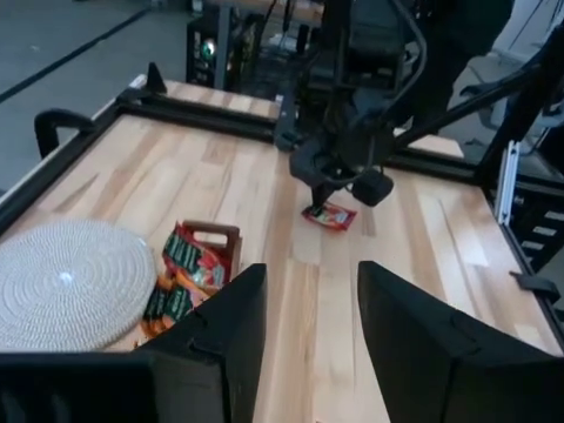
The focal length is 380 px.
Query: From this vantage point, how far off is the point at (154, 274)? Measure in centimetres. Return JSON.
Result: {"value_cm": 45.3}
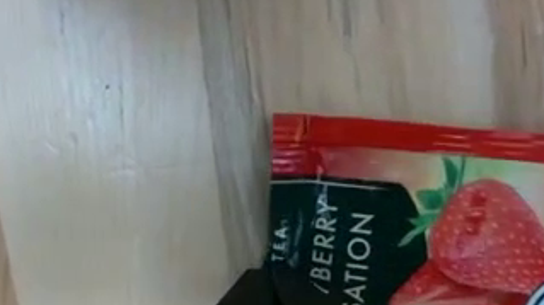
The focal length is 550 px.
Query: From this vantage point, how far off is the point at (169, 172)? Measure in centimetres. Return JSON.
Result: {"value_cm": 10.4}
